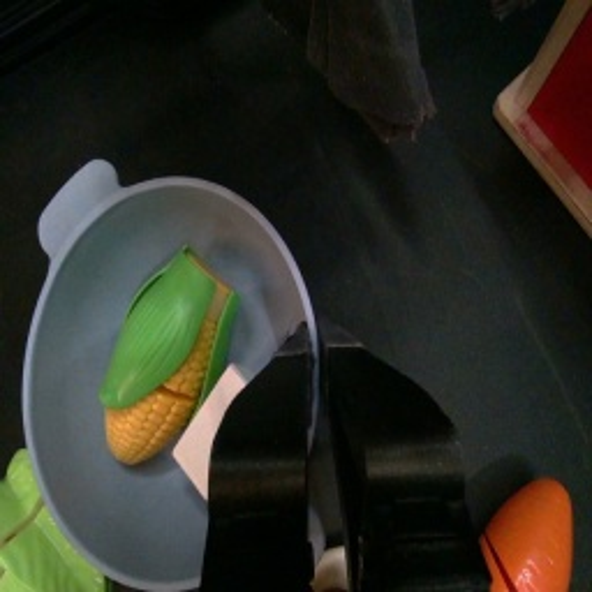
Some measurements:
[INFO] point column 405, row 354 distance from viewpoint: 198 mm
[INFO] dist point column 394, row 223 to point column 498, row 320: 69 mm
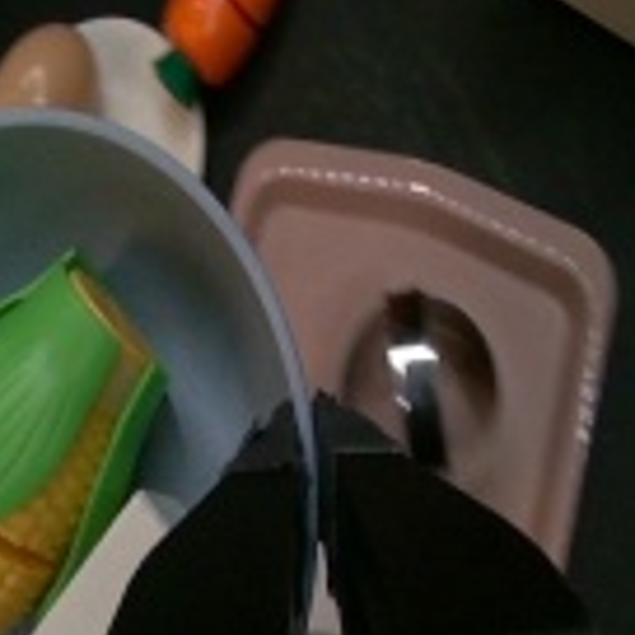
[INFO] point column 604, row 203 distance from viewpoint: 288 mm
[INFO] dist point column 357, row 305 to point column 380, row 259: 17 mm
